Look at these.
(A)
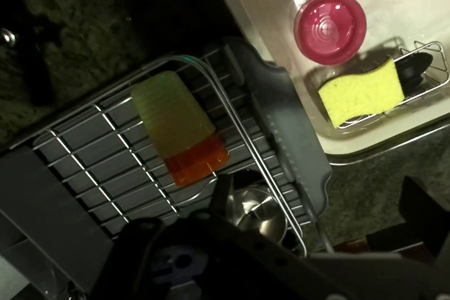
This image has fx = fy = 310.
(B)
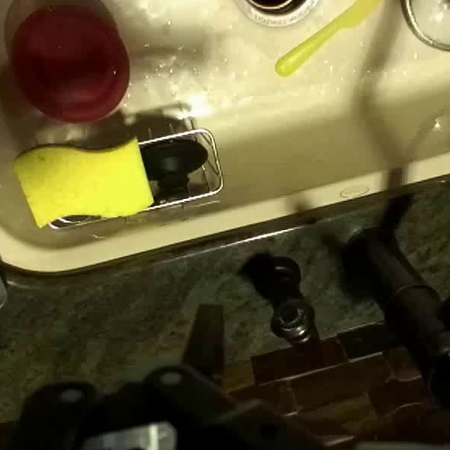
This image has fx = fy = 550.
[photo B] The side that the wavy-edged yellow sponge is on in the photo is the left.
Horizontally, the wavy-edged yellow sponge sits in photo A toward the right.
